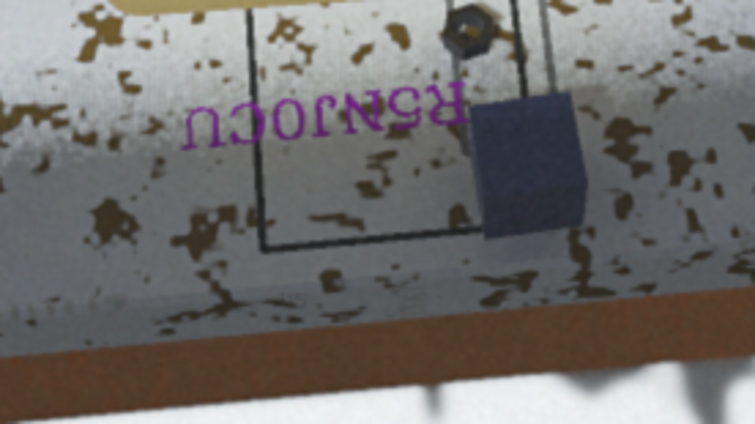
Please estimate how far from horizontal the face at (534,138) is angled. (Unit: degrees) 0 deg
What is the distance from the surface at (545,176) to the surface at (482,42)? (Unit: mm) 55 mm
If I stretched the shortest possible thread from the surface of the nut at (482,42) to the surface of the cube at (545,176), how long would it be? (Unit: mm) 27 mm
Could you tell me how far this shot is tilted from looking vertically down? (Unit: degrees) 25 deg
